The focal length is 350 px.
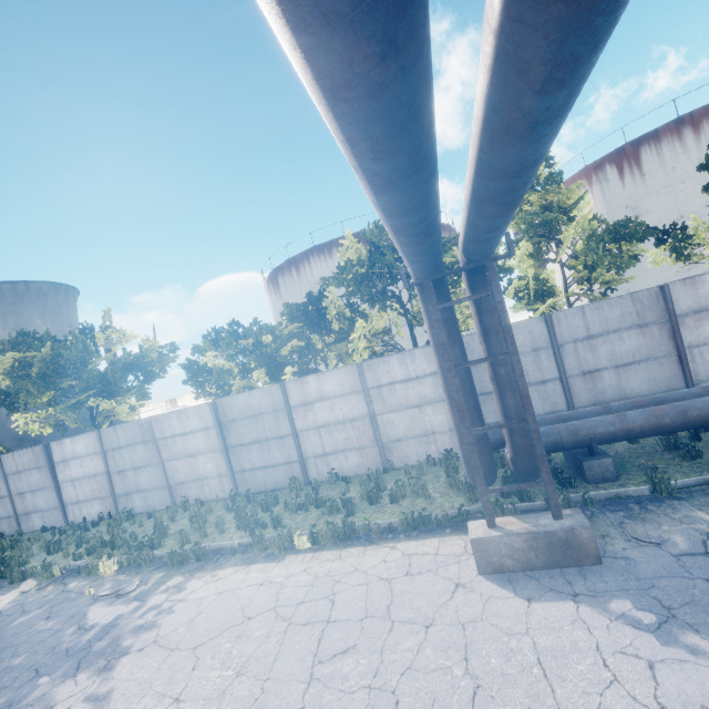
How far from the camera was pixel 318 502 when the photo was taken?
10.1 metres

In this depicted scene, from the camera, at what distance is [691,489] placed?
21.2 ft

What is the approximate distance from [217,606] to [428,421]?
727 centimetres

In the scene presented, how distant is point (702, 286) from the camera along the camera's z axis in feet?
30.7

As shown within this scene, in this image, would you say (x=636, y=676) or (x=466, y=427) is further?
(x=466, y=427)

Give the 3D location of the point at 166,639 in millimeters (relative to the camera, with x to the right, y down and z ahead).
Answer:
(-3201, 4863, 6043)

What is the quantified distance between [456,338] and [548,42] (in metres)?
5.07

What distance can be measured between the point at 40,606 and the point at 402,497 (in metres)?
9.11

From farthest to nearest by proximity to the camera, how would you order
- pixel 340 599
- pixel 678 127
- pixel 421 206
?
pixel 678 127, pixel 340 599, pixel 421 206

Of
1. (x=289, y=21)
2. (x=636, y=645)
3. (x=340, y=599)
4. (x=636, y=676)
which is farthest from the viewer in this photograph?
(x=340, y=599)

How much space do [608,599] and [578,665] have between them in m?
1.13

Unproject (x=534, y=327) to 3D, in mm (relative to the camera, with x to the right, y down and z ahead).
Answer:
(5229, -788, 10297)

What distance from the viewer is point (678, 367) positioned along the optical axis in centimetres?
952

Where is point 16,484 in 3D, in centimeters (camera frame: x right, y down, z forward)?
(-1527, 588, 1600)

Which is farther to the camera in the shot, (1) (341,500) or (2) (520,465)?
(1) (341,500)

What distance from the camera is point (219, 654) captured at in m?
5.38

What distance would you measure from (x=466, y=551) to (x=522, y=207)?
1576 cm

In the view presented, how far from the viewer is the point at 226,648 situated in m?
5.46

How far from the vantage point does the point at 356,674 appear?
4.42 m

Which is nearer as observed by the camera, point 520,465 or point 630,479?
point 520,465

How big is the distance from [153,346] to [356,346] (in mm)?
12424

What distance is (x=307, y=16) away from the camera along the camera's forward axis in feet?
3.60

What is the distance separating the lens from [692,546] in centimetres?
508
